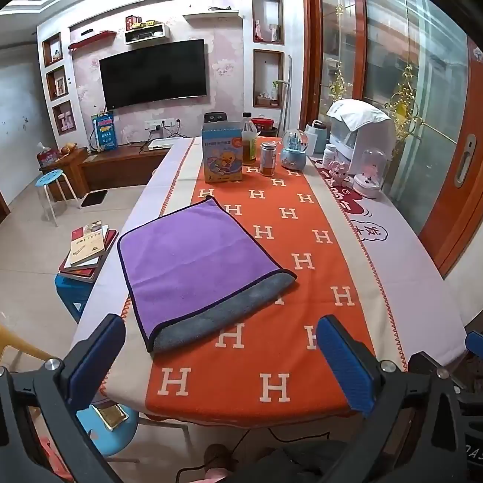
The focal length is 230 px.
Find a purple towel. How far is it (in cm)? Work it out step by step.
Pixel: (190, 260)
Endpoints: (131, 300), (259, 243)
Apparent size = sqrt((259 - 131)^2 + (300 - 243)^2) = 140 px
Physical size ≈ 29.4 cm
Depth = focal length * physical size / apparent size = 230 * 29.4 / 140 = 48.3 cm
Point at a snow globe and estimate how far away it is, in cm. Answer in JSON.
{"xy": [293, 151], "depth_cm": 74.0}
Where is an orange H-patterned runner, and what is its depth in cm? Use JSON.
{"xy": [294, 242], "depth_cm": 51.3}
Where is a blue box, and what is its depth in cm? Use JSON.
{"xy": [222, 156], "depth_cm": 65.9}
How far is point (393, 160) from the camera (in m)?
0.717
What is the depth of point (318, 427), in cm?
76.4
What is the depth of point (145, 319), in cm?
37.7
